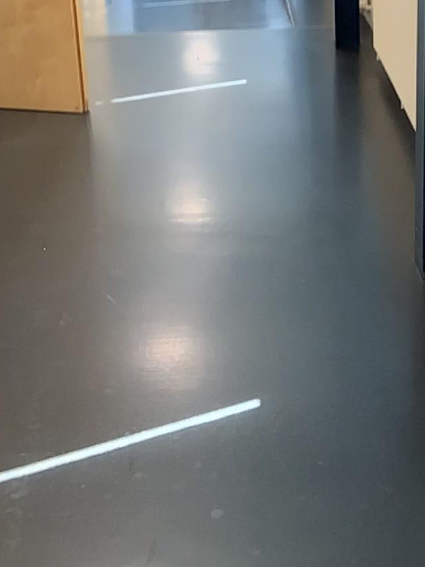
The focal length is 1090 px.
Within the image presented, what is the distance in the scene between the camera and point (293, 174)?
174 inches

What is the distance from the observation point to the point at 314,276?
3580 mm

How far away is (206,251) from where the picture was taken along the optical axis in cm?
380

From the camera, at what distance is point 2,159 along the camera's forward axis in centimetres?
481

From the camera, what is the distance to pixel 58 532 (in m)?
2.51

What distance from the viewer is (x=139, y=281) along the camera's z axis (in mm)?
3615

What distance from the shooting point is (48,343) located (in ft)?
10.8

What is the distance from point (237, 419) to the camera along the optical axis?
2.85 m

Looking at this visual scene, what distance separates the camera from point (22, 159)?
4.80m
